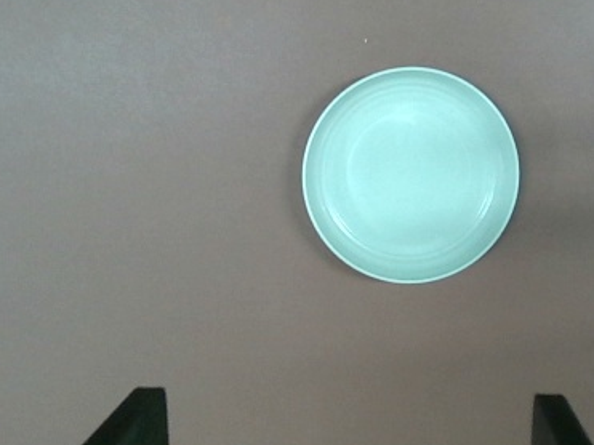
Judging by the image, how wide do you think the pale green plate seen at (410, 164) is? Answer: 18.0 cm
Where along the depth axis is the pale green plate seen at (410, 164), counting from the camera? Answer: 53.5 cm
